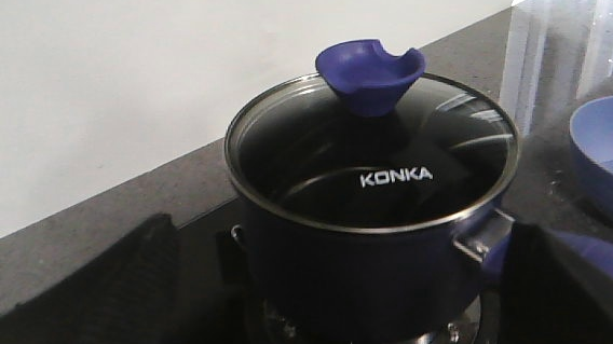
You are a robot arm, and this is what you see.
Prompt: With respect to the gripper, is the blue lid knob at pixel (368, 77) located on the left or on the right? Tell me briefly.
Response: Should be right.

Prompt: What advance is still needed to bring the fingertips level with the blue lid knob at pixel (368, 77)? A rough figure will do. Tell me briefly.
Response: Roughly 0.18 m ahead of the tips.

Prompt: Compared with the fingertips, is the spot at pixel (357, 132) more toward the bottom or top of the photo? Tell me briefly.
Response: The spot at pixel (357, 132) is closer to the top edge than the fingertips.

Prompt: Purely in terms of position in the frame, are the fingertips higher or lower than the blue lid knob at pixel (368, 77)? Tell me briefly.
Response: The fingertips are lower in the frame.

